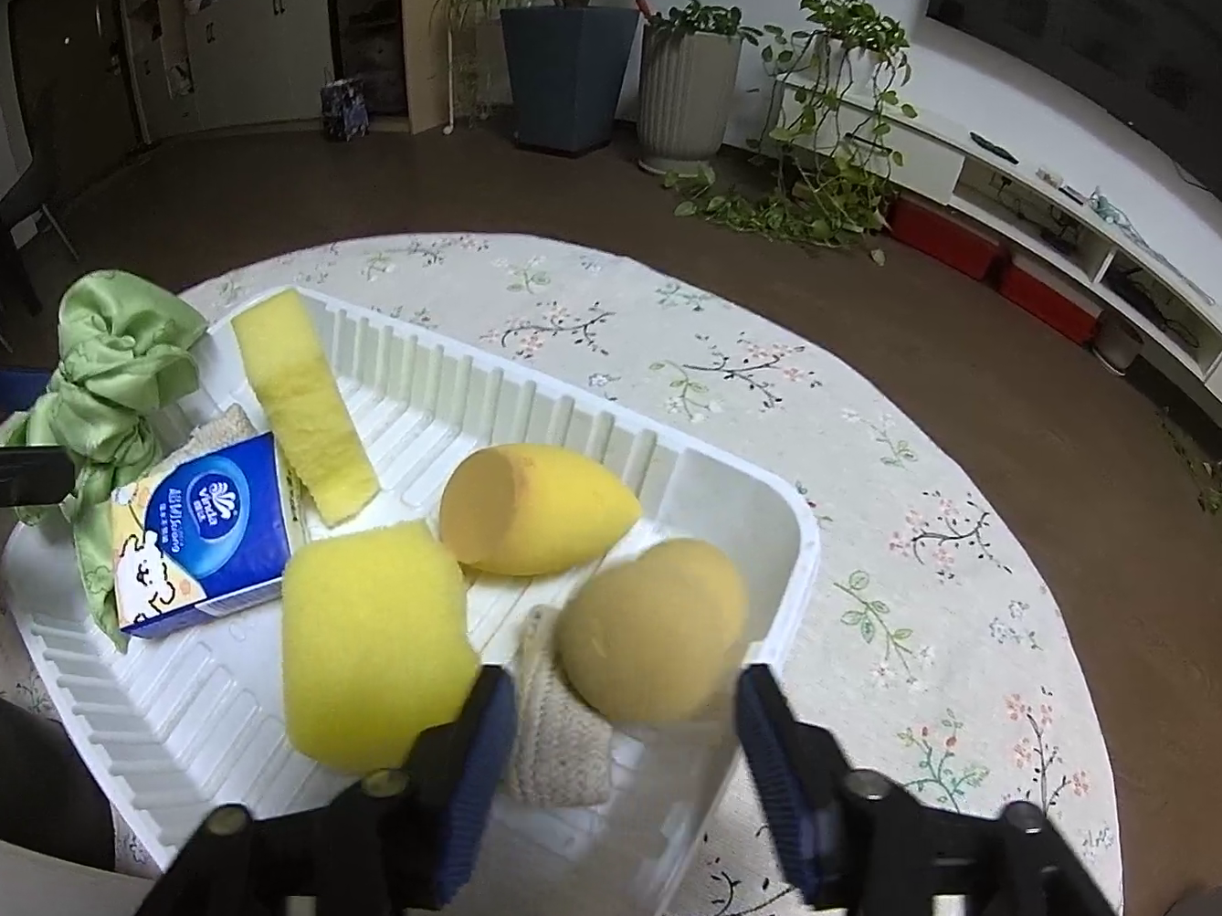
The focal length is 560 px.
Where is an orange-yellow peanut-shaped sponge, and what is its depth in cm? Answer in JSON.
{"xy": [521, 510], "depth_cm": 15.1}
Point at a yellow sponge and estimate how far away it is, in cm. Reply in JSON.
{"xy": [283, 357], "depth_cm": 13.9}
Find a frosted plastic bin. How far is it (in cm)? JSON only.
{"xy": [176, 721], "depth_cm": 13.5}
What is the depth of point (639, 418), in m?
0.182
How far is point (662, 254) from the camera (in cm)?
116.5
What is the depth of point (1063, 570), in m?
0.784
